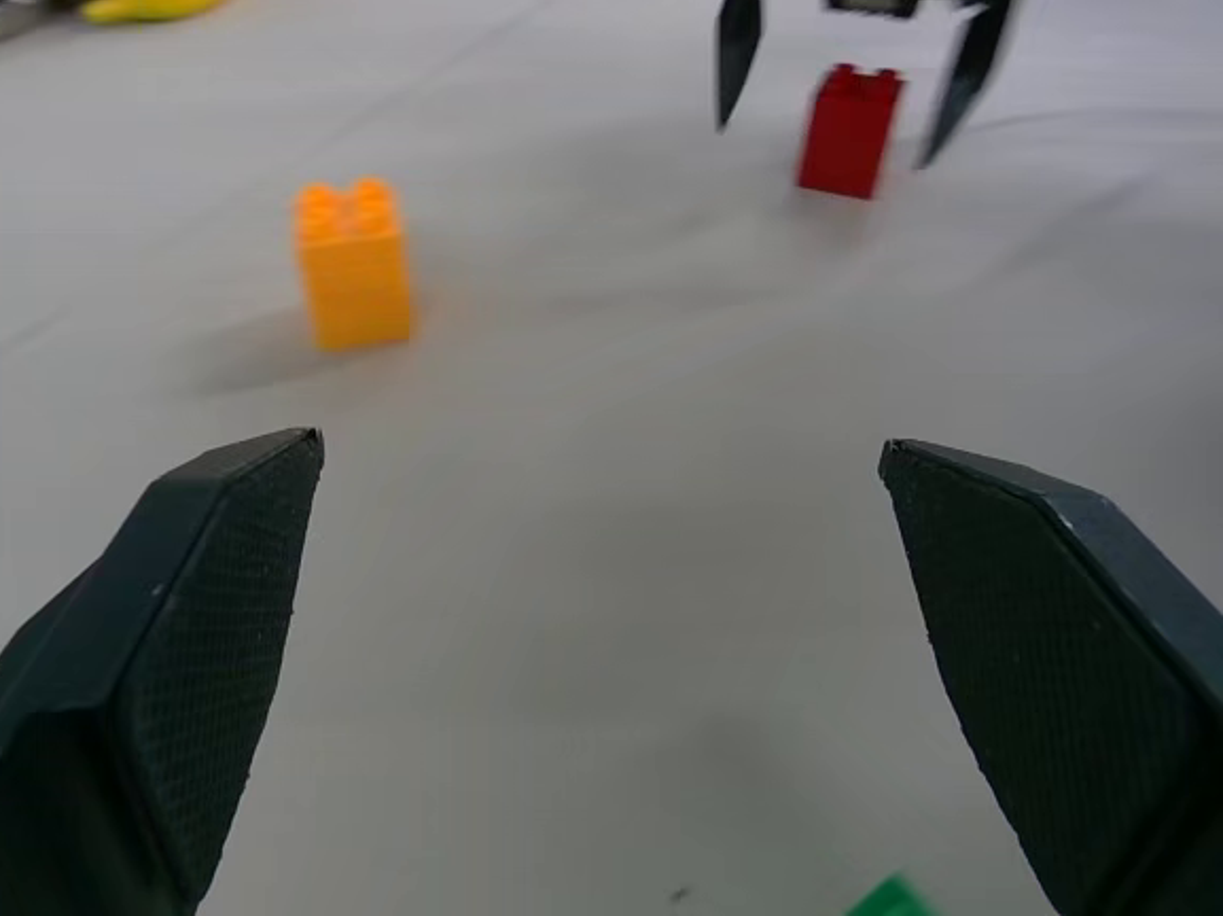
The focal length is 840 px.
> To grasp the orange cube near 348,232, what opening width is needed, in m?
I'd put it at 0.031m.
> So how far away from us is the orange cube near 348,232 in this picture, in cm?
24.7cm from the camera.
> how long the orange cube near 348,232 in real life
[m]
Around 0.047m, longest side.
